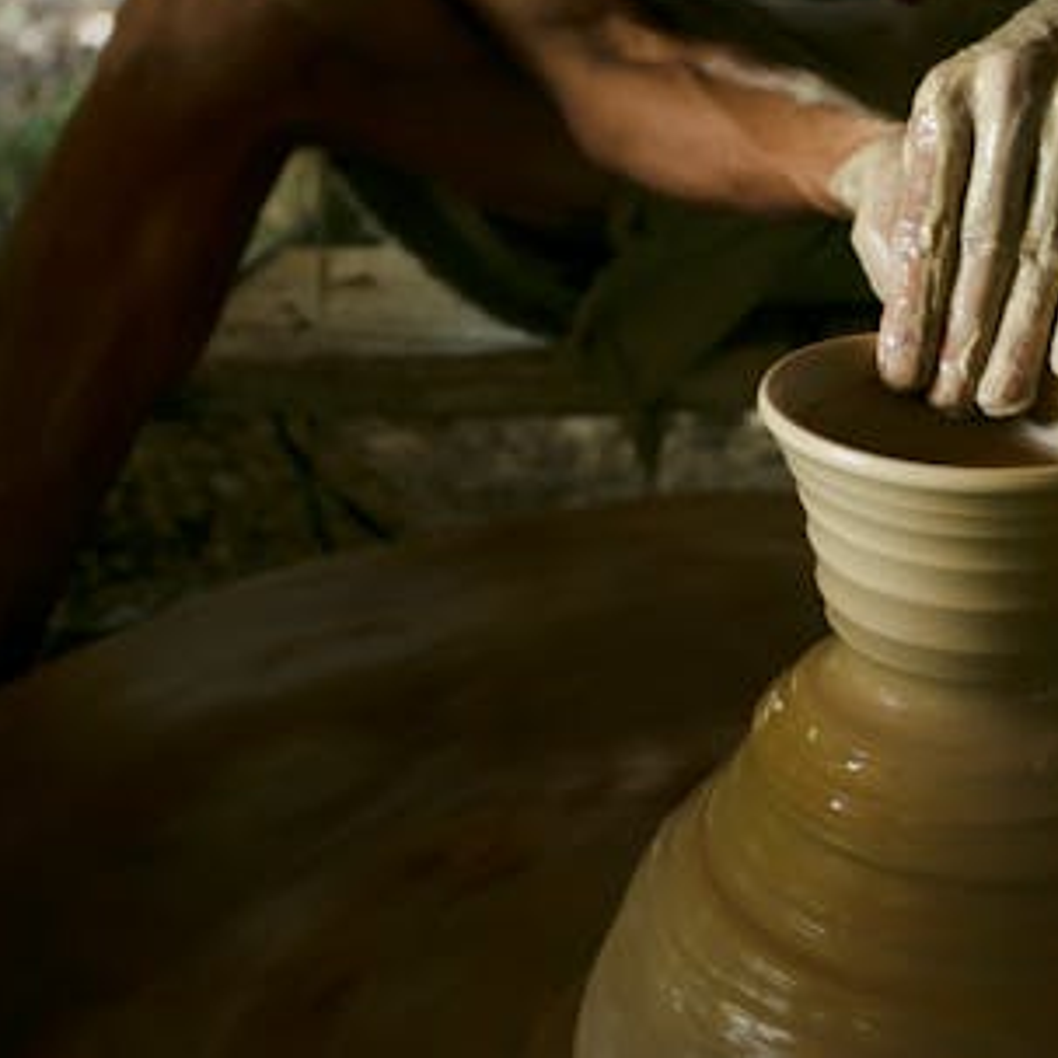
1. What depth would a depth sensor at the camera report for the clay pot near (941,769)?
1.12 metres
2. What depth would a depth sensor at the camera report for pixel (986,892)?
1.11 metres
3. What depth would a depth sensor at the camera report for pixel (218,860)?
1.33 metres
